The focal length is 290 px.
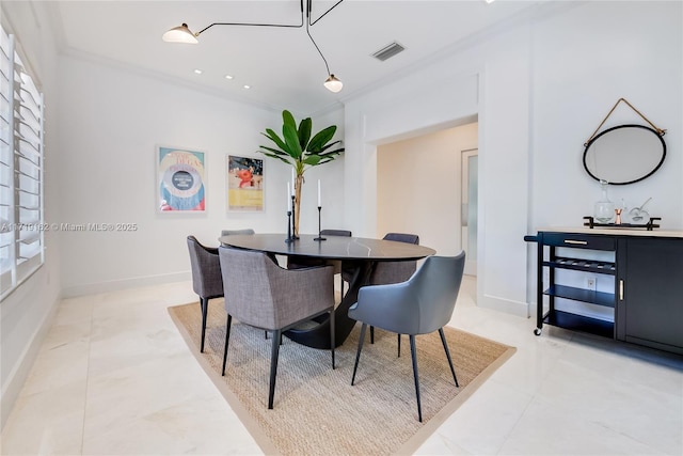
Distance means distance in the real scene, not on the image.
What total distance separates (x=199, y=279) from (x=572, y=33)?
380 centimetres

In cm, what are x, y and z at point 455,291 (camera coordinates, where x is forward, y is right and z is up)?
(165, 65, -36)

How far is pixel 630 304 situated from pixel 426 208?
343cm

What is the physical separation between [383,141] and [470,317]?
2680 millimetres

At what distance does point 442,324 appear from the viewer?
5.32ft

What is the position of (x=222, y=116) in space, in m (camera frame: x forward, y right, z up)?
(4.57, -1.89, 1.77)

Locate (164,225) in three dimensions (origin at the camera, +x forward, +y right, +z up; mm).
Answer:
(4098, -2520, 30)

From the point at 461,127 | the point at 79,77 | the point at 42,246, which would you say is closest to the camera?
the point at 42,246

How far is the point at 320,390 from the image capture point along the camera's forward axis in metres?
1.70

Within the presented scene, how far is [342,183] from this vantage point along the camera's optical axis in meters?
5.11

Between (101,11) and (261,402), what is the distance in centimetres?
363

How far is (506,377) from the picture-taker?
5.98 ft

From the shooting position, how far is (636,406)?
1.54m

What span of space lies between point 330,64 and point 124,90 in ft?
8.83

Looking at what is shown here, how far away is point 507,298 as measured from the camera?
9.73 feet

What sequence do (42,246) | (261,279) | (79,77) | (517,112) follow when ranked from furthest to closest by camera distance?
(79,77) > (517,112) > (42,246) > (261,279)

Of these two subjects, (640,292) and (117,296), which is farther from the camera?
(117,296)

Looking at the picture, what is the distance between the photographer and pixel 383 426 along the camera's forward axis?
4.61ft

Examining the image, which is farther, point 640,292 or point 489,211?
point 489,211

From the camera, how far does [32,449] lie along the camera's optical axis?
4.11 feet

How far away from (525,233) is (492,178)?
0.64m

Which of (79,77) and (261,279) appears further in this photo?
(79,77)

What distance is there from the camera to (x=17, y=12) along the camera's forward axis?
1.80 metres
